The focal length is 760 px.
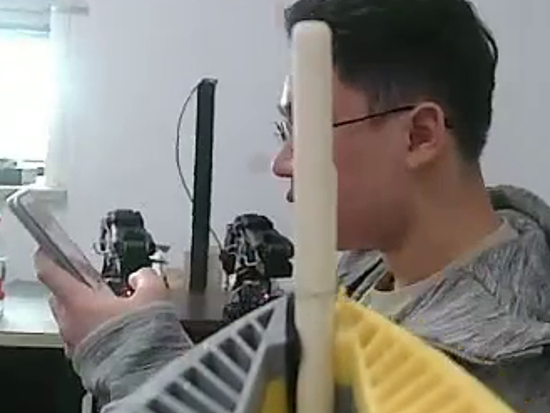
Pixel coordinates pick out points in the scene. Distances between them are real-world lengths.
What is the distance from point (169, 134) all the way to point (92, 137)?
18.9 centimetres

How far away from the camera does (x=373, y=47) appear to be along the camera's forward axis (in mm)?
579

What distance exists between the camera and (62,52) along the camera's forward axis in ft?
6.357

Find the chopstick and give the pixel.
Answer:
(311, 158)

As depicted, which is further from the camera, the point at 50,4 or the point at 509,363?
the point at 50,4

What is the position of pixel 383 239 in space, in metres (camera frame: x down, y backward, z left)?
(0.028, -0.633, -0.091)

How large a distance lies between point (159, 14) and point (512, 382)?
160.5 cm

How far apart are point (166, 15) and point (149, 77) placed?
0.161 meters

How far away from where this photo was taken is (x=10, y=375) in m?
1.550

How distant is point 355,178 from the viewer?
0.602m

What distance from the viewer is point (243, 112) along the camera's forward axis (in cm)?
194.6

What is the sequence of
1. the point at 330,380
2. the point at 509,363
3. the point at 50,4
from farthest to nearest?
the point at 50,4 > the point at 509,363 > the point at 330,380

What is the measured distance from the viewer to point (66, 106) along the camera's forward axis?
194.8 cm

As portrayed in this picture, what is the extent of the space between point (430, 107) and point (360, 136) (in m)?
0.060

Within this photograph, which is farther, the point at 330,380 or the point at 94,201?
the point at 94,201

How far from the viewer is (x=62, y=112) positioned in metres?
1.944

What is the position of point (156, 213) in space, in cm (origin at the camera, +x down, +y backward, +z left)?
(1.6, -196.3, 29.8)

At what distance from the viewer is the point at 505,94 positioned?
180.7cm
